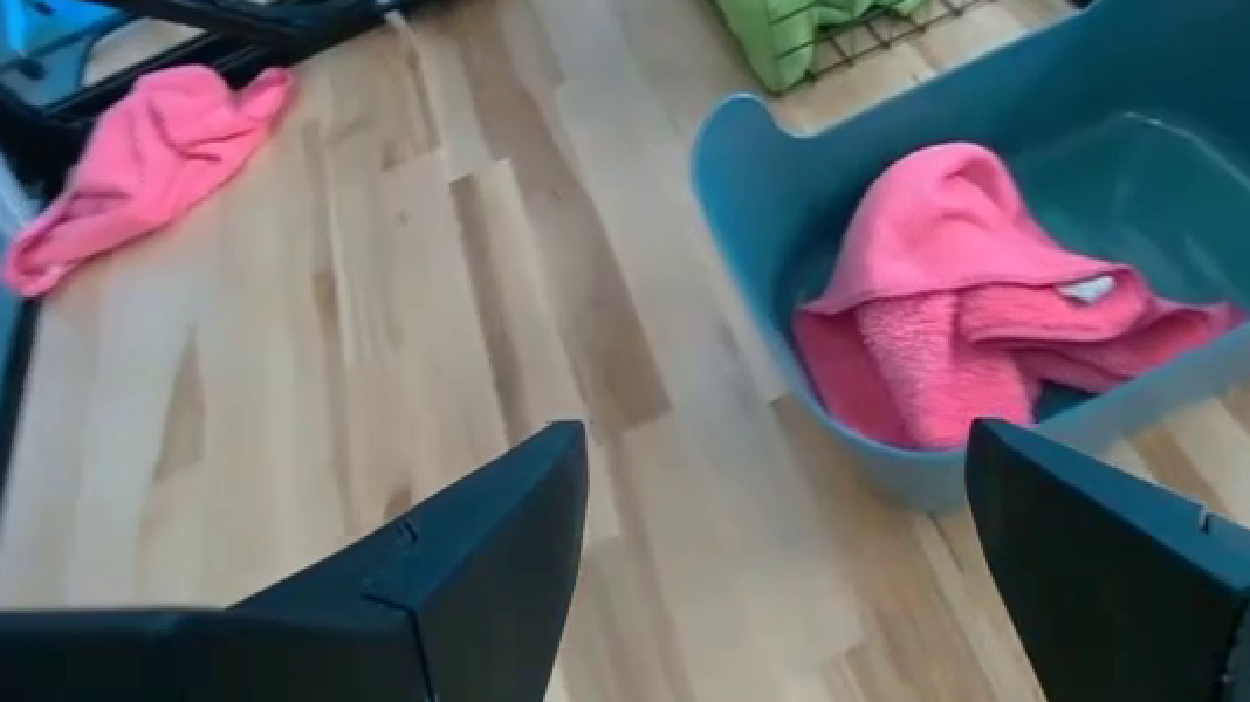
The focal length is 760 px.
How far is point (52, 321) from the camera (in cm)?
54.1
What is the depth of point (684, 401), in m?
0.39
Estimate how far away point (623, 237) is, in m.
0.46
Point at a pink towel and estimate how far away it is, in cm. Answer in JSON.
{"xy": [179, 134], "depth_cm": 57.4}
